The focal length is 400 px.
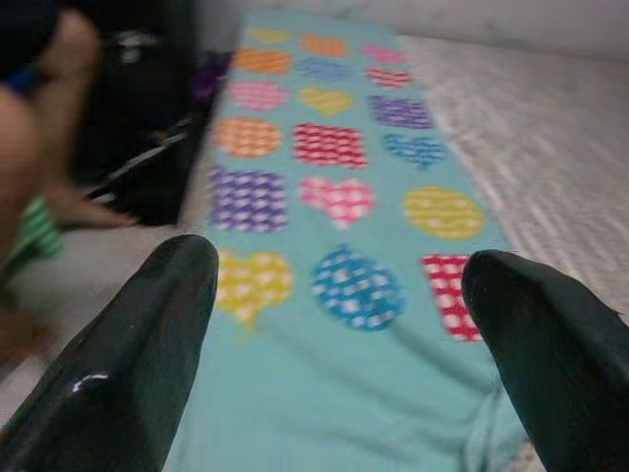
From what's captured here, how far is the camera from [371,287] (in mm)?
532

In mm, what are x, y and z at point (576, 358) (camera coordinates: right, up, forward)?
(41, -19, 63)

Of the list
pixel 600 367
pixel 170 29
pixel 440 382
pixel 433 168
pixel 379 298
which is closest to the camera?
pixel 600 367

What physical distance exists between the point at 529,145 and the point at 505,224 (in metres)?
0.322

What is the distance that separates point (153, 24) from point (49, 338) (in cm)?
78.3

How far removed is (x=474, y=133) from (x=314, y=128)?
368 mm

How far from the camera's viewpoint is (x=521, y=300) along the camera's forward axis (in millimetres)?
78

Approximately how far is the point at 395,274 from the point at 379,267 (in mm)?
24

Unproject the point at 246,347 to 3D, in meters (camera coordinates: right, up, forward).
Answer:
(-0.080, -0.125, 0.446)

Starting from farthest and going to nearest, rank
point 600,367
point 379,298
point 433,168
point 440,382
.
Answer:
1. point 433,168
2. point 379,298
3. point 440,382
4. point 600,367

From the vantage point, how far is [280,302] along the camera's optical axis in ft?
1.629

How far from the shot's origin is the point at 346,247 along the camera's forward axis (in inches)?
23.00

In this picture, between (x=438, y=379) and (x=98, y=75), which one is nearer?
(x=438, y=379)

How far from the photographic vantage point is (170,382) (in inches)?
2.83

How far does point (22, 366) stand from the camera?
82.2 centimetres

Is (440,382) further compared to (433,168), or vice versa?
(433,168)

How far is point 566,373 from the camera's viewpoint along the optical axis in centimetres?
6.5

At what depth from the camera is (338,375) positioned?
0.434 metres

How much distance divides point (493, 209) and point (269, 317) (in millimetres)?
451

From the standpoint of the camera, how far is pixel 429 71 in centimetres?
112.7

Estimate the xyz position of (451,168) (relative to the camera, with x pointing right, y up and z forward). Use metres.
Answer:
(0.262, 0.132, 0.778)

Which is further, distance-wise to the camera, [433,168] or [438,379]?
[433,168]

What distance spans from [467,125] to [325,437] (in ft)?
2.542
